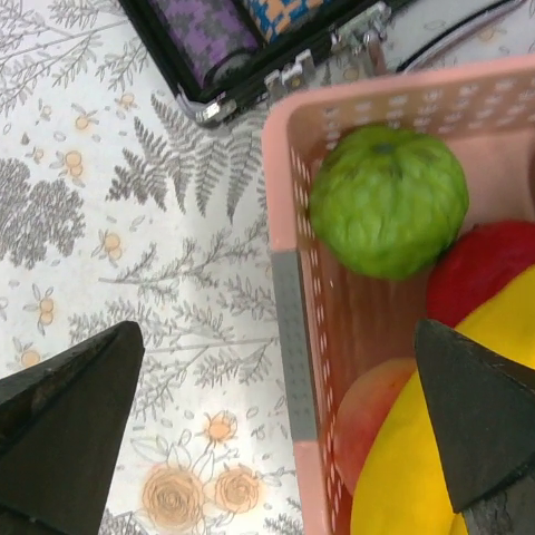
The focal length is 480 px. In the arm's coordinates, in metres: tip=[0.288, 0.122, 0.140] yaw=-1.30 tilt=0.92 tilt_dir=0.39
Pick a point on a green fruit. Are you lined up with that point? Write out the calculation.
Green fruit: pixel (388, 206)
Spot straight below the gripper: (298, 321)
Offset right in the image: about 0.037 m
Offset up in the image: about 0.047 m
Image right, in the arm's axes = (cos(yaw), sin(yaw)) = (cos(-1.30), sin(-1.30)) = (0.267, -0.964)
Image up, in the arm's axes = (-sin(yaw), cos(yaw)) = (0.964, 0.267)
Move = offset right * image right + offset up * image up = 0.037 * (0.267, -0.964) + 0.047 * (0.964, 0.267) = (0.055, -0.023) m
New position = tip + move = (0.288, 0.122) + (0.055, -0.023) = (0.343, 0.099) m
Distance to move = sqrt(0.055^2 + (-0.023)^2) = 0.060 m
Lined up (within 0.02 m)? 0.060 >= 0.02, so no
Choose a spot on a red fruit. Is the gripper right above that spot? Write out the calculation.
Red fruit: pixel (499, 247)
Spot straight below the gripper: (298, 321)
Offset right in the image: about 0.082 m
Offset up in the image: about 0.029 m
Image right, in the arm's axes = (cos(yaw), sin(yaw)) = (cos(-1.30), sin(-1.30)) = (0.267, -0.964)
Image up, in the arm's axes = (-sin(yaw), cos(yaw)) = (0.964, 0.267)
Move = offset right * image right + offset up * image up = 0.082 * (0.267, -0.964) + 0.029 * (0.964, 0.267) = (0.050, -0.071) m
New position = tip + move = (0.288, 0.122) + (0.050, -0.071) = (0.338, 0.051) m
Distance to move = sqrt(0.050^2 + (-0.071)^2) = 0.087 m
Lined up (within 0.02 m)? 0.087 >= 0.02, so no
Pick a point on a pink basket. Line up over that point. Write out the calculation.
Pink basket: pixel (499, 106)
Spot straight below the gripper: (298, 321)
Offset right in the image: about 0.090 m
Offset up in the image: about 0.097 m
Image right, in the arm's axes = (cos(yaw), sin(yaw)) = (cos(-1.30), sin(-1.30)) = (0.267, -0.964)
Image up, in the arm's axes = (-sin(yaw), cos(yaw)) = (0.964, 0.267)
Move = offset right * image right + offset up * image up = 0.090 * (0.267, -0.964) + 0.097 * (0.964, 0.267) = (0.118, -0.061) m
New position = tip + move = (0.288, 0.122) + (0.118, -0.061) = (0.406, 0.061) m
Distance to move = sqrt(0.118^2 + (-0.061)^2) = 0.133 m
Lined up before moving (within 0.02 m)? 0.133 >= 0.02, so no
